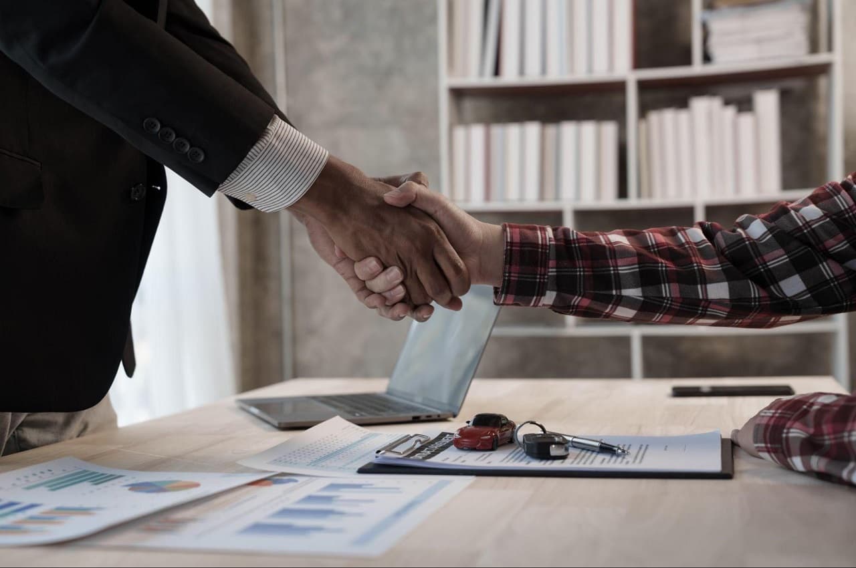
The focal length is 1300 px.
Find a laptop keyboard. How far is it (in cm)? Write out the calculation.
Position in the image: (370, 405)
Edges: (310, 397), (436, 411)
Size in pixels = √((436 − 310)² + (411 − 397)²) = 127 px
Real size ≈ 14.1 cm
Distance = focal length × real size / size in pixels = 1300 × 14.1 / 127 = 144.3 cm
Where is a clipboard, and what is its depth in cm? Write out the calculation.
Position in the image: (544, 473)
Edges: (360, 468), (732, 470)
Size in pixels = √((732 − 360)² + (470 − 468)²) = 372 px
Real size ≈ 30.4 cm
Distance = focal length × real size / size in pixels = 1300 × 30.4 / 372 = 106.2 cm
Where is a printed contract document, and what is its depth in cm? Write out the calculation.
Position in the image: (577, 458)
Edges: (374, 458), (721, 454)
Size in pixels = √((721 − 374)² + (458 − 454)²) = 347 px
Real size ≈ 29.2 cm
Distance = focal length × real size / size in pixels = 1300 × 29.2 / 347 = 109.4 cm
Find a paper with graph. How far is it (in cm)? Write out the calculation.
Position in the image: (294, 516)
Edges: (89, 540), (465, 486)
Size in pixels = √((465 − 89)² + (540 − 486)²) = 380 px
Real size ≈ 27.5 cm
Distance = focal length × real size / size in pixels = 1300 × 27.5 / 380 = 94.1 cm
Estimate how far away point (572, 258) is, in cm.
135.2
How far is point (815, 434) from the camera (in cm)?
101.9
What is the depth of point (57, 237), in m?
1.22
